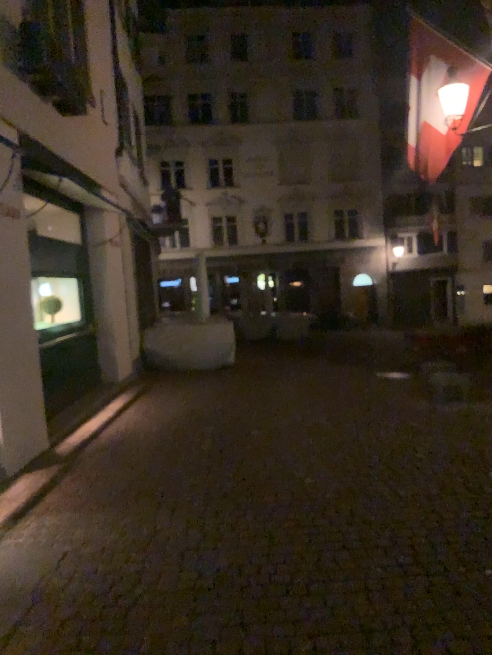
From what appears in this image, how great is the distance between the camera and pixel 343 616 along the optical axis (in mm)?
2502

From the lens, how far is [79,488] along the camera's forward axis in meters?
4.20

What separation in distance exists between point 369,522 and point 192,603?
4.27ft

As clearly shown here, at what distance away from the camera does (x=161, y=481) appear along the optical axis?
4367mm

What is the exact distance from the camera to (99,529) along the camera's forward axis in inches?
138

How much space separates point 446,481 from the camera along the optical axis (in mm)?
4145

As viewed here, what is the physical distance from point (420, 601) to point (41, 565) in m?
2.00

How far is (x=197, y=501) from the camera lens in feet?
12.9

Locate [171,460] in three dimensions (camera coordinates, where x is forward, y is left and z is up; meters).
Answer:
(4.87, 0.64, -1.23)

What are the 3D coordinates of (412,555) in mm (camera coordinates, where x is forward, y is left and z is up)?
(3014, -912, -1279)

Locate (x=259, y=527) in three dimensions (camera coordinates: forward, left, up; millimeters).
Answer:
(3477, -87, -1299)

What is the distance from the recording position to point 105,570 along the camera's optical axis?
118 inches

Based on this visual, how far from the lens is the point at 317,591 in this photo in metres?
2.71

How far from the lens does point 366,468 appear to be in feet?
14.7
